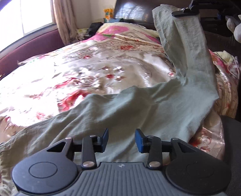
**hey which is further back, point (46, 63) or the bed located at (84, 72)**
point (46, 63)

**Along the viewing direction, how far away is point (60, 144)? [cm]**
approx. 8.0 centimetres

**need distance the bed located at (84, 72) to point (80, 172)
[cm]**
approx. 42.7 centimetres

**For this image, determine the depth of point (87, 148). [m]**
approx. 0.078 metres

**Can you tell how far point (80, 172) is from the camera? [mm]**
approx. 54 millimetres

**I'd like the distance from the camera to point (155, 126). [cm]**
approx. 20.7 centimetres

